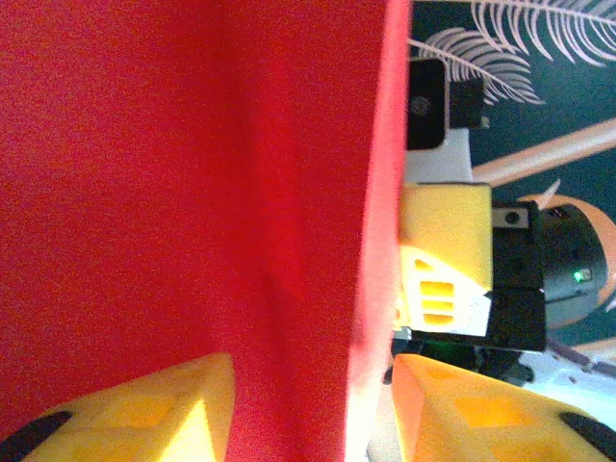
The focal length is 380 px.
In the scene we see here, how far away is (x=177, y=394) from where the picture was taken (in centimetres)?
7.1

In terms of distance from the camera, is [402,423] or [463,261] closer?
[402,423]

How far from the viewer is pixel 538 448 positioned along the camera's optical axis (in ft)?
0.190

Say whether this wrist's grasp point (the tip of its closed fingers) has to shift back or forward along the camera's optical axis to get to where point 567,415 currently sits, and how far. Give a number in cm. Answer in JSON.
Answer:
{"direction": "back", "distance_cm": 3.0}

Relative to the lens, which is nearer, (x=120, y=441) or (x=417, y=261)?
(x=120, y=441)

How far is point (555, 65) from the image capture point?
60.5 centimetres

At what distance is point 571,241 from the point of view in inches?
8.55

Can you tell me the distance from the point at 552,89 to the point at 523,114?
0.055 meters

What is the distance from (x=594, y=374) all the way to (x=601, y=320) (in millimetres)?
376

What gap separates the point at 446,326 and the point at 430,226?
1.95 inches

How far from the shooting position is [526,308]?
154mm

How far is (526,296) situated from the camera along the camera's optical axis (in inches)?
6.15

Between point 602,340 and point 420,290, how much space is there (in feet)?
2.065

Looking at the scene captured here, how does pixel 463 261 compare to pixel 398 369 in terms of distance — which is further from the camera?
pixel 463 261

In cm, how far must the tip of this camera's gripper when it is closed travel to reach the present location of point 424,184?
5.9

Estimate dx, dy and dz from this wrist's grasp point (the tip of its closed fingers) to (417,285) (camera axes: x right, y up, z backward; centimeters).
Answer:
(3.4, 1.8, -2.7)

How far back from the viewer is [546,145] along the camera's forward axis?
2.020 feet

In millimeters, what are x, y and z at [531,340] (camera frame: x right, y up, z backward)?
(89, -42, -149)

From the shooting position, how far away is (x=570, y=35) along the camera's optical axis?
596 mm

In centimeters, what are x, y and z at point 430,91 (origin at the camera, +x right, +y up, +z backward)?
(5.7, 6.5, -17.4)

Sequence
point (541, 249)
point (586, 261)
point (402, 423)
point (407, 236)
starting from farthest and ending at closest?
point (586, 261) > point (541, 249) > point (407, 236) > point (402, 423)

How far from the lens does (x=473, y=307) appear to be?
125 millimetres

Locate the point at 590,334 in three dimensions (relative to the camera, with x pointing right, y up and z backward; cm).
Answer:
(43.5, -15.5, -57.7)

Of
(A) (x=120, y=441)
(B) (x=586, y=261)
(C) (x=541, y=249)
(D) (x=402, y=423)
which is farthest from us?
(B) (x=586, y=261)

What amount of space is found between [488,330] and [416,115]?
100 millimetres

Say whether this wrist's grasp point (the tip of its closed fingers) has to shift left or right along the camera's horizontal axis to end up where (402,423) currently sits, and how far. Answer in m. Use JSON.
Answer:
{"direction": "right", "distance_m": 0.019}

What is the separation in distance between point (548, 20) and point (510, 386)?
2.408 feet
